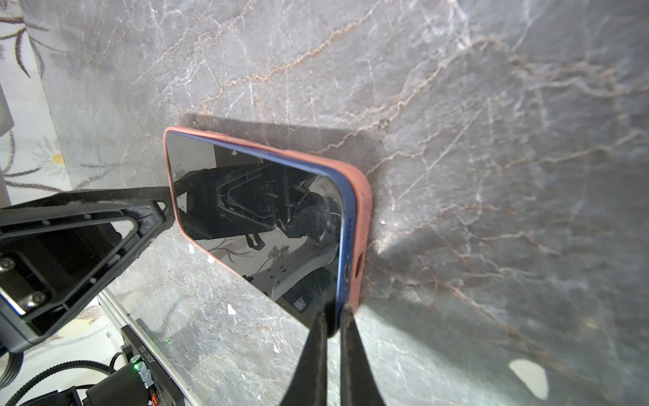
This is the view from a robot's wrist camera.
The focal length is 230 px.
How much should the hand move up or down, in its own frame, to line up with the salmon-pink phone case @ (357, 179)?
Up 2.1 in
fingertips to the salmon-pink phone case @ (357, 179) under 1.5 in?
No
